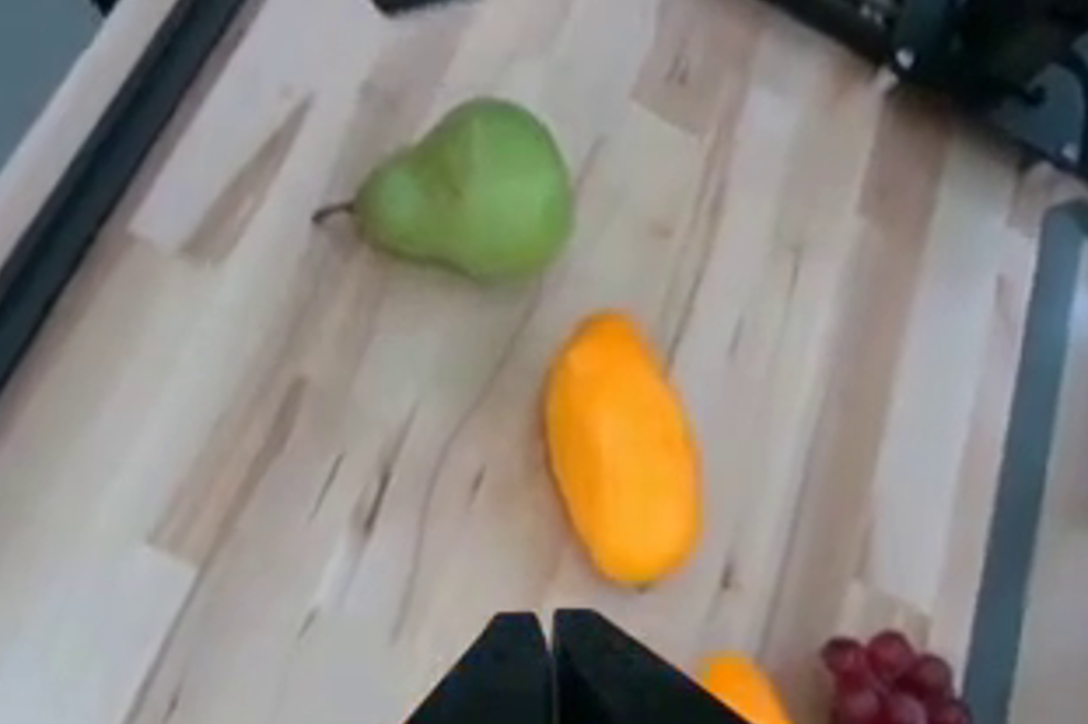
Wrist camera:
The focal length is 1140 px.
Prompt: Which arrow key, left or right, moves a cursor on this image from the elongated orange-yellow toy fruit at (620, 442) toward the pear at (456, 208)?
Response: Left

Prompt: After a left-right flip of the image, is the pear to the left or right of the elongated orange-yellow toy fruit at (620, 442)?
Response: Right

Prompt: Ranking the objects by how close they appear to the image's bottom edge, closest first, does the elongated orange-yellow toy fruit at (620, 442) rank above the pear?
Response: Yes

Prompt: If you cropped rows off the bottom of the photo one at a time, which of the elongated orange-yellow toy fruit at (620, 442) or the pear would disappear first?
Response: The elongated orange-yellow toy fruit

